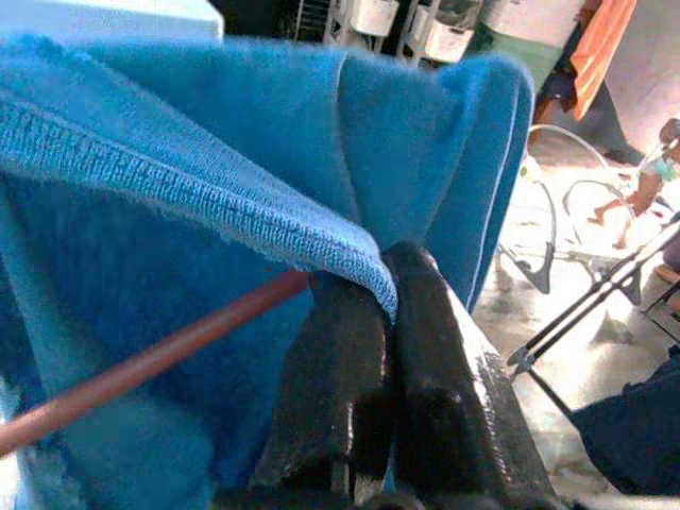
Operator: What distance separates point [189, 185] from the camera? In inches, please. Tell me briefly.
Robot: Looks like 2.8 inches.
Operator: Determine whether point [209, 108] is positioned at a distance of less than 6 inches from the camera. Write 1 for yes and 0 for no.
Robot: 1
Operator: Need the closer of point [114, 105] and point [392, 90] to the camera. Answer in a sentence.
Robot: Point [114, 105] sits closer.
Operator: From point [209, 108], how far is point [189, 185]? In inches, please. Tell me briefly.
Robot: About 1.3 inches.
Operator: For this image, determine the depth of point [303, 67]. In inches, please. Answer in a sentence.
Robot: The camera is 3.9 inches from point [303, 67].
